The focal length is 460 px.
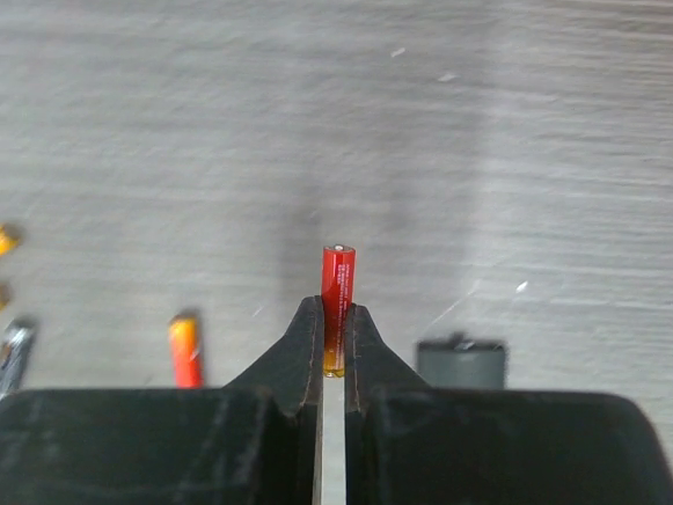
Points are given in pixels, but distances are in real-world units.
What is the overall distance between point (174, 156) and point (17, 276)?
88mm

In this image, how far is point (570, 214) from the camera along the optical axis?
182 mm

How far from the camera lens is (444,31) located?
6.77 inches

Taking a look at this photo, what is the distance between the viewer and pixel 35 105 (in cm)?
18.4

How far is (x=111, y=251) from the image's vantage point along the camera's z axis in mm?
193

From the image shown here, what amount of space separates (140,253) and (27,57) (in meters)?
0.087

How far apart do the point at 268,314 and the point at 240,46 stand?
10.8 cm

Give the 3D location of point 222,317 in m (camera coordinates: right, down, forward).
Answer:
(-0.049, 0.028, 0.196)

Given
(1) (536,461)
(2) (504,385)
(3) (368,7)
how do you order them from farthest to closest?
(2) (504,385), (3) (368,7), (1) (536,461)

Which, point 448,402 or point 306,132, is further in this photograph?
point 306,132

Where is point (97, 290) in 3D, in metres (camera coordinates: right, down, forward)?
(-0.103, 0.016, 0.196)

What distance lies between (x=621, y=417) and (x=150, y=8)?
0.658 feet

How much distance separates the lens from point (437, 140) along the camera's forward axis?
17.9 centimetres

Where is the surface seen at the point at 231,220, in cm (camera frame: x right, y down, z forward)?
(-4.3, -1.3, 18.8)

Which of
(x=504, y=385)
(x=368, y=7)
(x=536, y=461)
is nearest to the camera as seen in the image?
(x=536, y=461)

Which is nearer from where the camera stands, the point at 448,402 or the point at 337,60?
the point at 448,402

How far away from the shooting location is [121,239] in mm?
192

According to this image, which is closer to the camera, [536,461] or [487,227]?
[536,461]

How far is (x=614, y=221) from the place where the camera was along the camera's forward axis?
182 mm

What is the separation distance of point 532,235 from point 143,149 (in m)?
0.162

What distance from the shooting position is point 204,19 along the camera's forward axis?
175 mm

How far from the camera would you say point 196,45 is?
177 millimetres

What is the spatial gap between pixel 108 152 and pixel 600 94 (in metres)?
0.197
